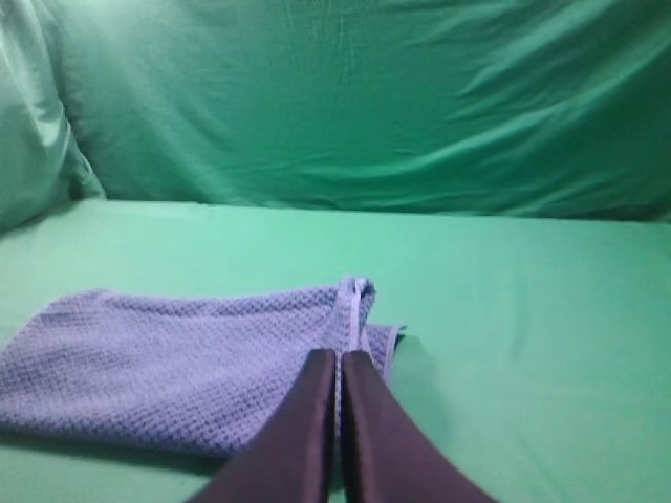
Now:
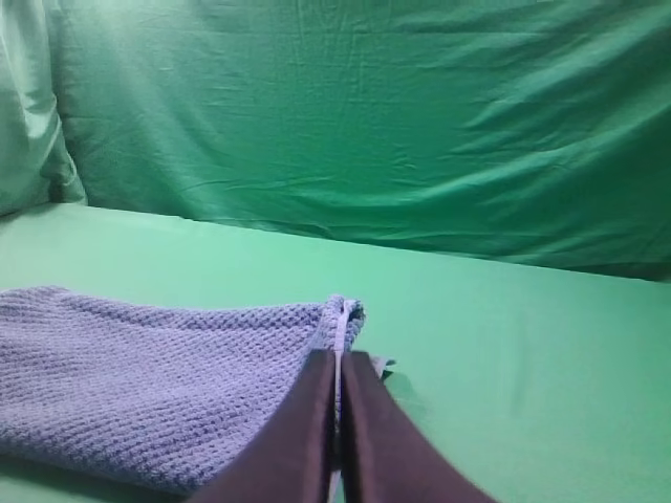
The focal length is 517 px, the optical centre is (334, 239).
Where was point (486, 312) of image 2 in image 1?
[488, 271]
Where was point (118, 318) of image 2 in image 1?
[158, 311]
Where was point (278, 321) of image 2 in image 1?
[299, 303]
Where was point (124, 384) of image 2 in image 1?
[173, 371]
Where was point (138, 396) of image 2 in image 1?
[187, 381]
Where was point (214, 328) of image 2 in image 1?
[243, 313]
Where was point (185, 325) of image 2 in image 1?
[217, 313]
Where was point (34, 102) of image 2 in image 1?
[42, 111]
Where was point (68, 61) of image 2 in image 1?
[69, 67]
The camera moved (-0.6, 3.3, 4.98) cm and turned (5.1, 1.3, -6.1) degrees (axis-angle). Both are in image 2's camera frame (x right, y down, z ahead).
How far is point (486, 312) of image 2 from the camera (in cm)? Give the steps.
In image 1: (488, 271)
Lens distortion: small
Without the rotation = (488, 271) rotated by (-5.1, -1.3, 6.1) degrees = (470, 333)
Parallax in y = 333 - 312 = 21 px
Pixels from centre = 333 - 239 = 94 px
Depth = (focal length * move down - pixels from centre * move ahead) / parallax = (517 * 3.3 - 94 * 4.98) / 21 = (1706.1 - 468.12) / 21 = 1237.98 / 21 = 59.0 cm
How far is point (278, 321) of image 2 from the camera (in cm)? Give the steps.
In image 1: (299, 303)
Lens distortion: small
Without the rotation = (299, 303) rotated by (-5.1, -1.3, 6.1) degrees = (277, 346)
Parallax in y = 346 - 321 = 25 px
Pixels from centre = 346 - 239 = 107 px
Depth = (focal length * move down - pixels from centre * move ahead) / parallax = (517 * 3.3 - 107 * 4.98) / 25 = (1706.1 - 532.86) / 25 = 1173.24 / 25 = 46.9 cm
